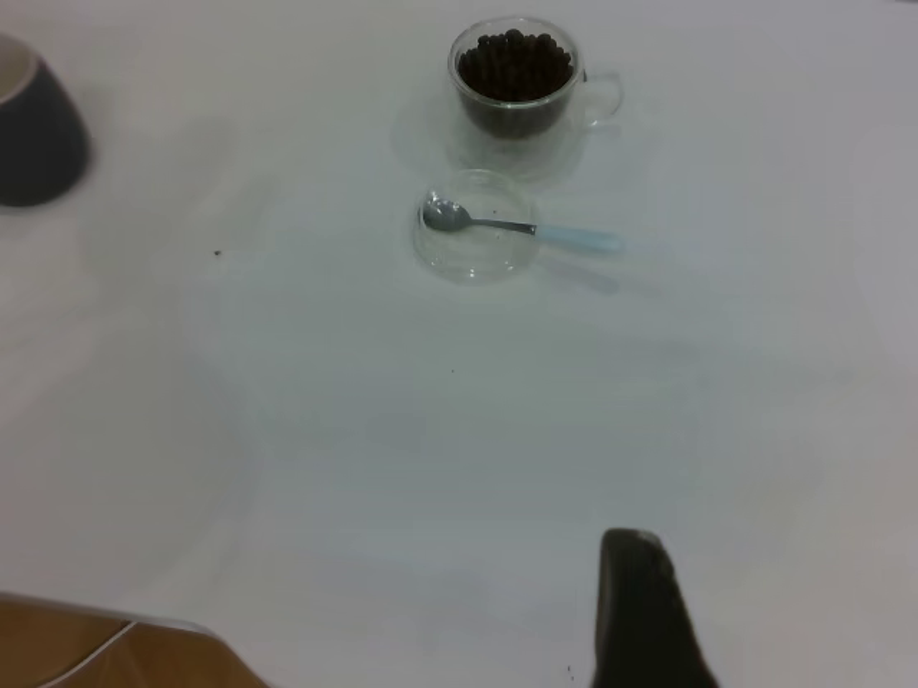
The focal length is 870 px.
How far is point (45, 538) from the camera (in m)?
0.484
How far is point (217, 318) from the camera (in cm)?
55.5
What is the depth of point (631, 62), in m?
0.662
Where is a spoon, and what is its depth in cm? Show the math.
Pixel: (445, 215)
Opposite edges: (422, 207), (606, 252)
Span in pixels = √((606 - 422)² + (252 - 207)²) = 189 px
Real span ≈ 12.7 cm
Depth = focal length × real span / span in pixels = 870 × 12.7 / 189 = 58.5 cm
